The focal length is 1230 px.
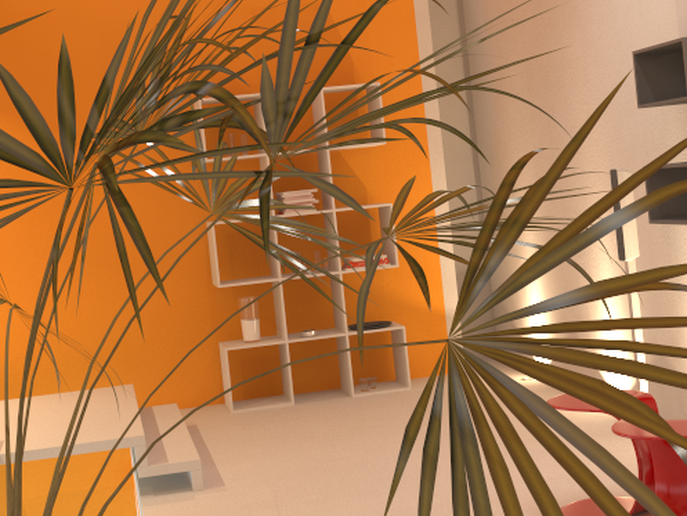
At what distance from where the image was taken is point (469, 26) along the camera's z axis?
8.63 metres

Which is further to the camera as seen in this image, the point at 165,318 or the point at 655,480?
the point at 165,318

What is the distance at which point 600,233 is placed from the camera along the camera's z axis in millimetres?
2096

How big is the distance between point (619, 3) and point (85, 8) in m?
3.51

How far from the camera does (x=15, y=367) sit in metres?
7.89

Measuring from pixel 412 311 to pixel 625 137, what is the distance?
2.46 m

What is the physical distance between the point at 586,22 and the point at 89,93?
10.6ft

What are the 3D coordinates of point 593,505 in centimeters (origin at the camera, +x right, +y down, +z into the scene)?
(99, 98, 498)

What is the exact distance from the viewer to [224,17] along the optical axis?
318 inches

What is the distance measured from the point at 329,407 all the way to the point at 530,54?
251 centimetres

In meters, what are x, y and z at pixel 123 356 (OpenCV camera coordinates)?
(-1.45, 0.64, 8.03)

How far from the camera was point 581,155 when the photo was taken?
22.9 feet

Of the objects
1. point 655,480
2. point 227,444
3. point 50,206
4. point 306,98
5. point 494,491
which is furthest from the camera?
point 50,206

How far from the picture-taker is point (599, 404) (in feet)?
6.39

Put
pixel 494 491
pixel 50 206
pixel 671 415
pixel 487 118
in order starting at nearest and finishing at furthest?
pixel 494 491 → pixel 671 415 → pixel 50 206 → pixel 487 118

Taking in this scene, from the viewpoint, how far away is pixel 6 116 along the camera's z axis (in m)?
7.81

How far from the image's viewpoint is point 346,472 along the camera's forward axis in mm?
5955

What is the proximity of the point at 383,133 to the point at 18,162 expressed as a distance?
19.7 ft

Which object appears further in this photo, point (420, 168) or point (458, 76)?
point (458, 76)

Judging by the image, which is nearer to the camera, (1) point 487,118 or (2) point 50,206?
(2) point 50,206

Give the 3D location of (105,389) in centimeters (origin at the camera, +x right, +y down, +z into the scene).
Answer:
(-142, 78, 731)

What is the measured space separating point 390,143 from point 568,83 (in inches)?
64.5

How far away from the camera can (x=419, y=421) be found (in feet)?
6.79
